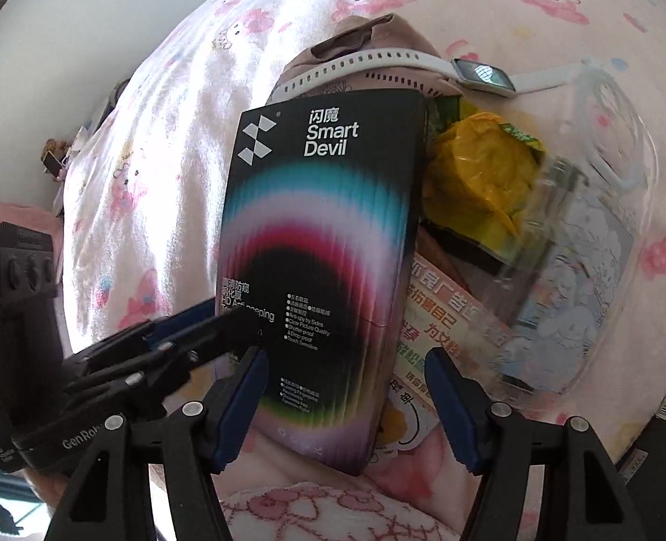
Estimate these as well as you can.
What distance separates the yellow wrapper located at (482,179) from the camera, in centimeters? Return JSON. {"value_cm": 9.9}
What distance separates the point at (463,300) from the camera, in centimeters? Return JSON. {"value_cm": 10.9}
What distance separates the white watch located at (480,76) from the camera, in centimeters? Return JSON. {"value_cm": 12.6}
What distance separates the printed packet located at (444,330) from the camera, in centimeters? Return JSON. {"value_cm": 11.1}
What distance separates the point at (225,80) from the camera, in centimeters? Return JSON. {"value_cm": 21.6}
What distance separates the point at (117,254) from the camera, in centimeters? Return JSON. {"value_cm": 22.5}
